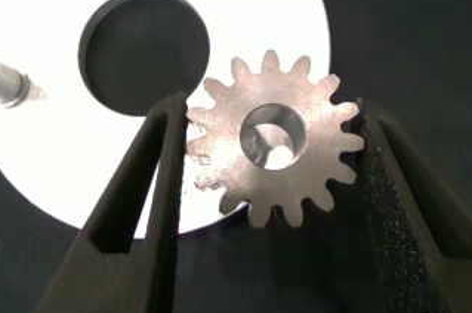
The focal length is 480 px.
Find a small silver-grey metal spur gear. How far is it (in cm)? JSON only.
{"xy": [274, 173], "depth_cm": 10.8}
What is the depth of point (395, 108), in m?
0.176
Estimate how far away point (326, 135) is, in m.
0.109
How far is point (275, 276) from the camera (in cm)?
17.0
